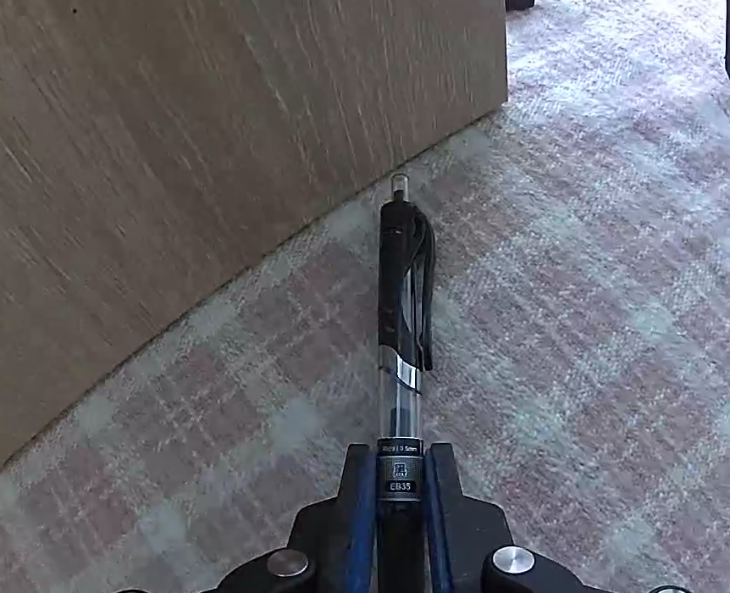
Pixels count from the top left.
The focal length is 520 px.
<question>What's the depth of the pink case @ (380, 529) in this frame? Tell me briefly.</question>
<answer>I can't spot any pink case.</answer>
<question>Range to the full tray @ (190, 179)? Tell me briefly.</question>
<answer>I'd need a view that shows the full tray, and this one doesn't.</answer>
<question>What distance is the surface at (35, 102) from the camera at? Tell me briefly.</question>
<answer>Relative to the camera, the surface at (35, 102) sits at a depth of 82 millimeters.</answer>
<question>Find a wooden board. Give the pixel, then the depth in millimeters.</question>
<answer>(71, 46), 80 millimeters</answer>
